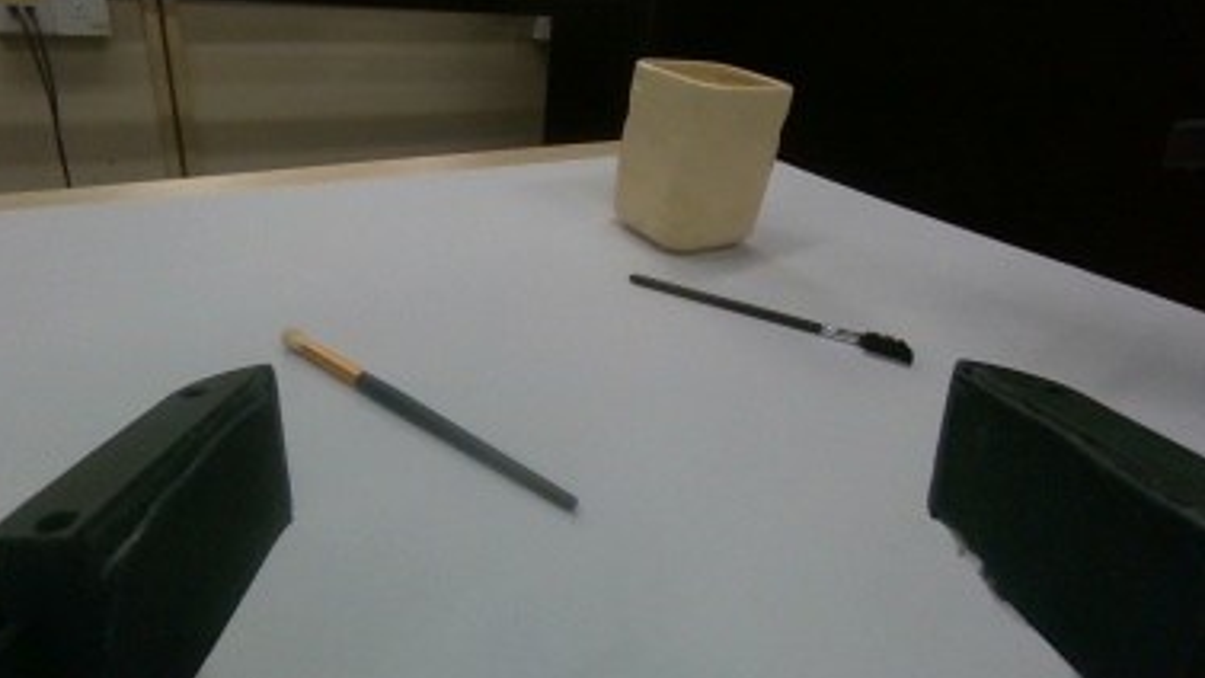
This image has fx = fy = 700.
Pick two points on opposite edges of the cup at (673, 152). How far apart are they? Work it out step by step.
Actual span: about 9.8 cm
Edges: (620, 142), (768, 172)
Apparent span = sqrt((768 - 620)^2 + (172 - 142)^2) = 151 px
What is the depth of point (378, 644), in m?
0.192
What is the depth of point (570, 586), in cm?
21.8
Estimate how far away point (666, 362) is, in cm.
34.3
